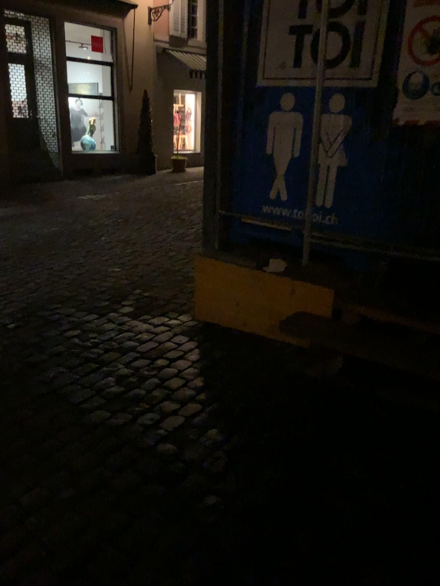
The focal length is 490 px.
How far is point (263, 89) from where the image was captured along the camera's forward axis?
9.77 feet

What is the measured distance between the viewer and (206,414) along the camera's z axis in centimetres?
244

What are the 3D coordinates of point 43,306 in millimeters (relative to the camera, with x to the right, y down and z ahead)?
(-1446, 166, 3998)

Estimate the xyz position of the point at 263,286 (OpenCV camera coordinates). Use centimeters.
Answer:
(29, 0, 315)

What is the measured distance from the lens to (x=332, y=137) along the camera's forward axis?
2.79 meters

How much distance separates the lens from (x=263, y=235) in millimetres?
3443

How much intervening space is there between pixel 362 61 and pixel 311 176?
67 centimetres

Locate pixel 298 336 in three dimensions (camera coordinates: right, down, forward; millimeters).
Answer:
(448, 284, 2756)

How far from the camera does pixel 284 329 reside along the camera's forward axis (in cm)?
276

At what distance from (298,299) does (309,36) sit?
151 centimetres

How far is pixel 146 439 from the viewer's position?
2.26m

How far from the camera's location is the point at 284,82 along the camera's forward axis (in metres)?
2.88

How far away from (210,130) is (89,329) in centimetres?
167

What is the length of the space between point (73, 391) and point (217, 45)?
2329 millimetres

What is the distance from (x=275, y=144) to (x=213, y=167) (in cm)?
65

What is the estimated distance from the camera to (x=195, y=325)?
351cm

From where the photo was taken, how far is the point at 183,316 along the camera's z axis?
12.1 feet
